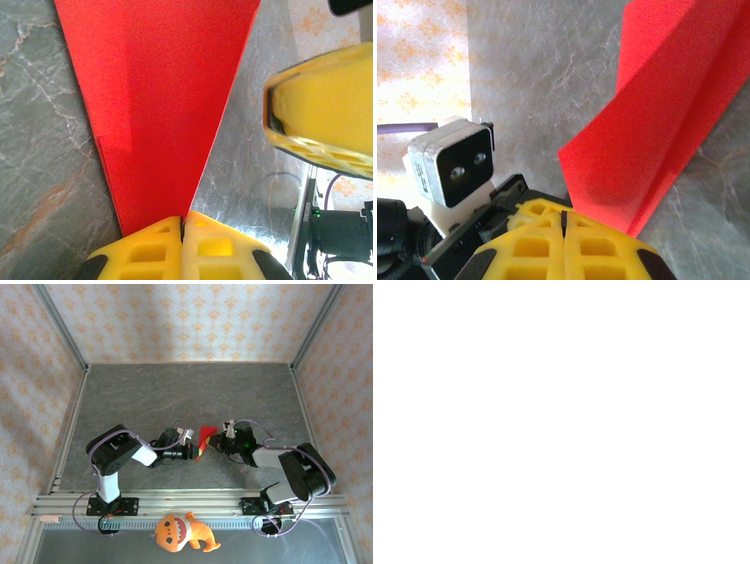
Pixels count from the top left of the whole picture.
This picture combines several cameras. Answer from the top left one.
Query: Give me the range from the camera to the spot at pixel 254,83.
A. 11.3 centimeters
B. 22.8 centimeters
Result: B
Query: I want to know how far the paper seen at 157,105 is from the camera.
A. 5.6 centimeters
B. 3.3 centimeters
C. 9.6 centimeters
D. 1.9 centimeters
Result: C
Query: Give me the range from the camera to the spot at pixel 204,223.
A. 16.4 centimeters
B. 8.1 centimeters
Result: B
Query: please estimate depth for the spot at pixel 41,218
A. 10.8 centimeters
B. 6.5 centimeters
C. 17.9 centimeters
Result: B
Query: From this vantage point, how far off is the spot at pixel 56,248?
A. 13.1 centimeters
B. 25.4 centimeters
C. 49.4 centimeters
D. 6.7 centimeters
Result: D
